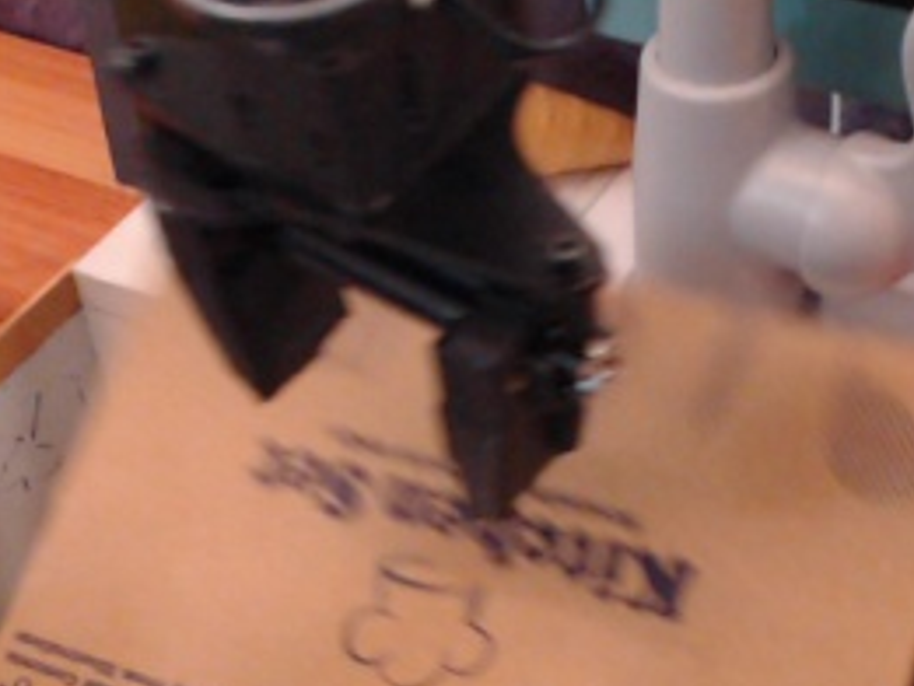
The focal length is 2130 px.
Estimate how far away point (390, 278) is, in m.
0.36
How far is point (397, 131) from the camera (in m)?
0.34
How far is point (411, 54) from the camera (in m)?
0.33
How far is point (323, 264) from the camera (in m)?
0.37
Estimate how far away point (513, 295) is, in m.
0.34
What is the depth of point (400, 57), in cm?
32.6
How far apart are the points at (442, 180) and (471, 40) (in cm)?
2.2
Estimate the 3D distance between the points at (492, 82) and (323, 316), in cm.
7.8
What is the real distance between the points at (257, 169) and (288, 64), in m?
0.03
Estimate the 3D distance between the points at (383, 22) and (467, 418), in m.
0.07
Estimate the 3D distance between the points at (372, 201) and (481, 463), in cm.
5.1
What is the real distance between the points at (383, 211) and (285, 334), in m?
0.07
